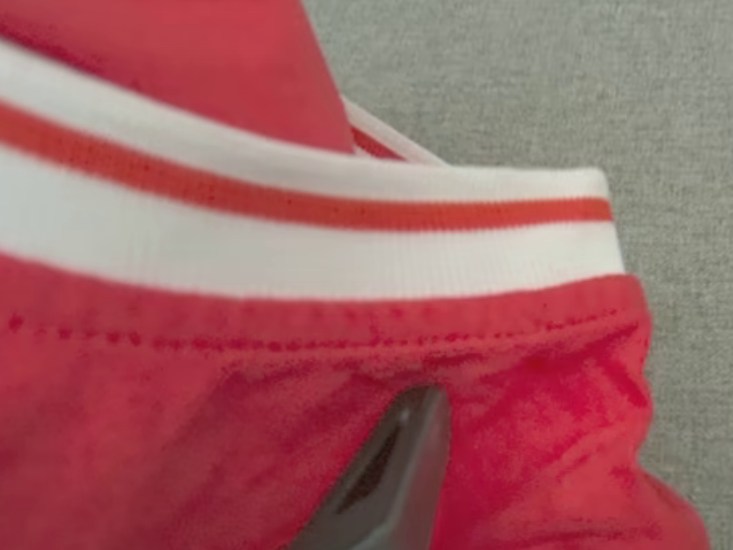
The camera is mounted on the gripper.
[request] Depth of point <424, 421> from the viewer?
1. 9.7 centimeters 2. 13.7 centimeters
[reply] 1
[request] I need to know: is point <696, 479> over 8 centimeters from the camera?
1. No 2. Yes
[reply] 2
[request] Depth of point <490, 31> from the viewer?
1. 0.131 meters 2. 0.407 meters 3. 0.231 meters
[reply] 3
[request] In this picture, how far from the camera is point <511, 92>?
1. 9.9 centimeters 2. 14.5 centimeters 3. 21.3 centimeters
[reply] 3
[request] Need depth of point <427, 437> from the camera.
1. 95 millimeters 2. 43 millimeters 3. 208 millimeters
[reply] 1
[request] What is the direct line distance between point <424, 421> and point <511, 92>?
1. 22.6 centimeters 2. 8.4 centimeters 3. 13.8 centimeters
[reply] 3
